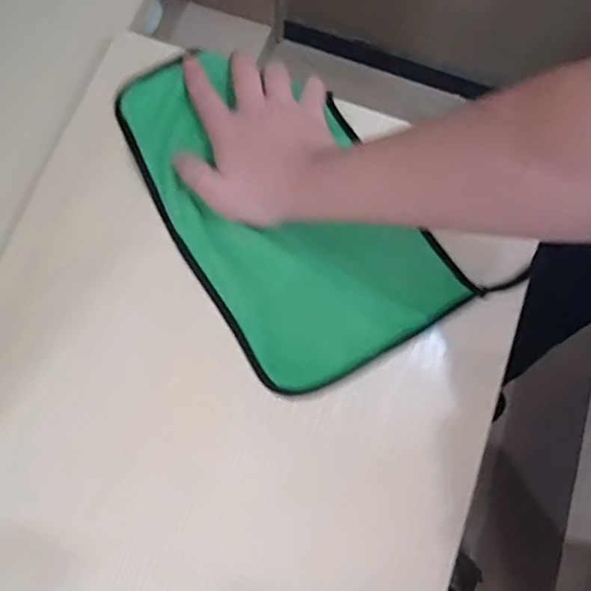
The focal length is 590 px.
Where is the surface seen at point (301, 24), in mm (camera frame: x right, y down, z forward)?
(11, -479, 1036)

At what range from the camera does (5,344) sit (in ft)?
1.57

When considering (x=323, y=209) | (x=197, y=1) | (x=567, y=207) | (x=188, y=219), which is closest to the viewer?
(x=567, y=207)

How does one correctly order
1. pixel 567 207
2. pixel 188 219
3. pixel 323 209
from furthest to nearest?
1. pixel 188 219
2. pixel 323 209
3. pixel 567 207

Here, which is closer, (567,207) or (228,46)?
(567,207)

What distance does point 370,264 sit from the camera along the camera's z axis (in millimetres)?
460

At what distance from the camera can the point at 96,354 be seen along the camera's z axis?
49.3 cm

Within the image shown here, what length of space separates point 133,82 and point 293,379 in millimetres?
283

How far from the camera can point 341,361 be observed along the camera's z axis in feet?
1.47

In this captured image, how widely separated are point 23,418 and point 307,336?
0.764 feet

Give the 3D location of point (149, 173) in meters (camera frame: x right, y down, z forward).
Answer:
(-0.118, -0.099, 0.476)

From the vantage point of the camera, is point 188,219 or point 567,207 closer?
point 567,207

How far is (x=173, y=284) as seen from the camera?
0.51 m

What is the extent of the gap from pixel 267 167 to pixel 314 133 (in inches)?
1.86

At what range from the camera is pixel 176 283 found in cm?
51.0

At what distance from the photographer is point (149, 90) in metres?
0.49

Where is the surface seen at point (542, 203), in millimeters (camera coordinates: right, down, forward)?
(139, -52, 330)

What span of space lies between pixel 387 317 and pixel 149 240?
0.22 m

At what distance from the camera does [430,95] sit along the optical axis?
3.527ft

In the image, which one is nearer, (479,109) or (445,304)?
(479,109)

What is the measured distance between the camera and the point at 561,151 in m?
0.30

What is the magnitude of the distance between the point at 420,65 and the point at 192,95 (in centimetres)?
65.9

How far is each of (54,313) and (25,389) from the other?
66 mm
